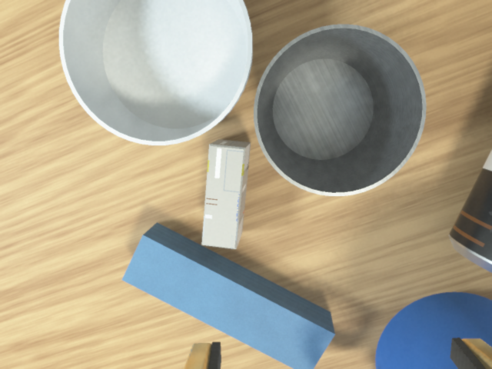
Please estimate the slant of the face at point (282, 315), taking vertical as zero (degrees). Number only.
90
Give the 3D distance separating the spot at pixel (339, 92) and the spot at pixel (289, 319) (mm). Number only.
118
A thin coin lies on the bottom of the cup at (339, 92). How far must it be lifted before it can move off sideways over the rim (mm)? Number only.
68
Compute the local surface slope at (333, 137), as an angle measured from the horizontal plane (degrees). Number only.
0
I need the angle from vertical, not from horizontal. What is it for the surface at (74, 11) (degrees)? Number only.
3
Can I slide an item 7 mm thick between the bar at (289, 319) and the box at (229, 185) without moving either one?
yes
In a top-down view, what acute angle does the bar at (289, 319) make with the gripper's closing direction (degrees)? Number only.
28
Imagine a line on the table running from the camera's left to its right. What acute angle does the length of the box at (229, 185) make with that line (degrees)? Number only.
85
